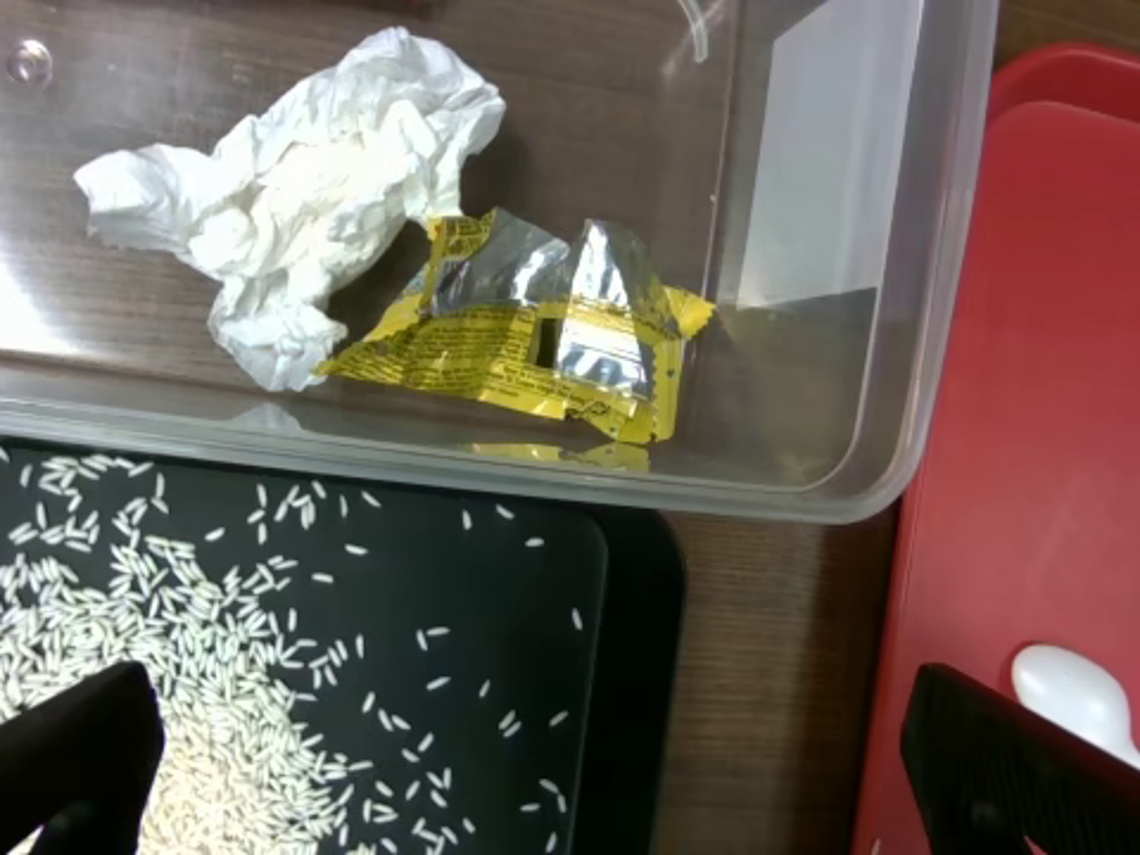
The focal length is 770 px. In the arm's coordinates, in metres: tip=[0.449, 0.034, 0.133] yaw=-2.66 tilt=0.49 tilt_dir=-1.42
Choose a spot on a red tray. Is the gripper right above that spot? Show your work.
Red tray: pixel (1098, 521)
Spot straight below the gripper: (455, 545)
Offset right in the picture ≈ 0.233 m
Offset up in the picture ≈ 0.003 m
Picture right, in the arm's axes = (cos(yaw), sin(yaw)) = (cos(-2.66), sin(-2.66)) = (-0.886, -0.463)
Picture up, in the arm's axes = (-sin(yaw), cos(yaw)) = (0.463, -0.886)
Move = offset right × picture right + offset up × picture up = 0.233 × (-0.886, -0.463) + 0.003 × (0.463, -0.886) = (-0.205, -0.111) m
New position = tip + move = (0.449, 0.034) + (-0.205, -0.111) = (0.244, -0.077) m
Length of the move = √((-0.205)² + (-0.111)²) = 0.233 m
Lined up (within 0.02 m)? 0.233 ≥ 0.02, so no
